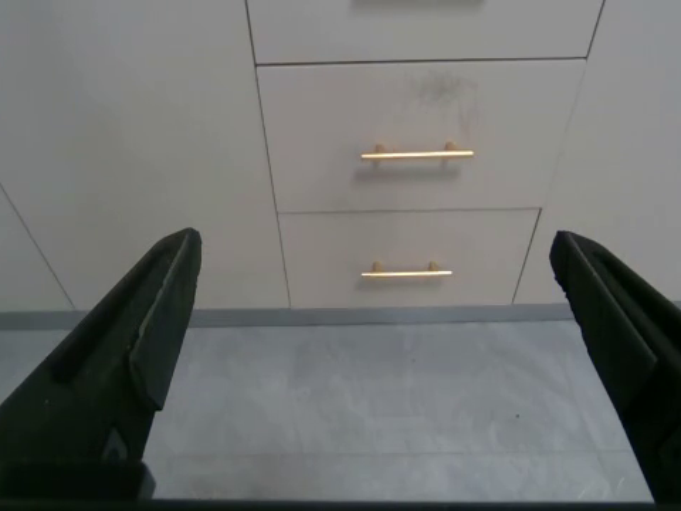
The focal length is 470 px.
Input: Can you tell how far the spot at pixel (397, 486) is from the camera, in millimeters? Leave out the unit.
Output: 705
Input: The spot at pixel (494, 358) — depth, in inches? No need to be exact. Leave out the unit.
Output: 34
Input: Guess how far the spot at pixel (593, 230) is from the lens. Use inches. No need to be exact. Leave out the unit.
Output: 29
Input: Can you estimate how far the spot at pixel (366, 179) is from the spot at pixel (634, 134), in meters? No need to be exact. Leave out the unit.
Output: 0.37
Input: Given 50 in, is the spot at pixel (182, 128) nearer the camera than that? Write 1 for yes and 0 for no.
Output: 1
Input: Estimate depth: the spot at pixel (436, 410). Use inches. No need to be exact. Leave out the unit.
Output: 31
